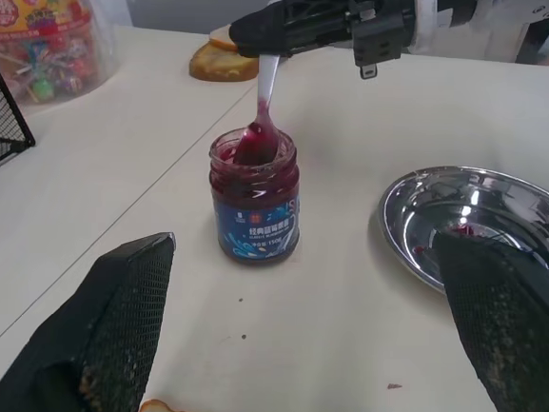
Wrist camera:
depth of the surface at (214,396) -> Its depth is about 19.6 cm.
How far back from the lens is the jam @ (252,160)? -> Close to 22.6 cm.
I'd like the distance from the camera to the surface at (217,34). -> Roughly 58.0 cm.
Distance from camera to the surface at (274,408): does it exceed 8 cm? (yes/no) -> yes
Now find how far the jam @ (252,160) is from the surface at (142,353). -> Roughly 16.1 cm in a straight line.
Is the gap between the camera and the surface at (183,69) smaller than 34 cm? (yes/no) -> no
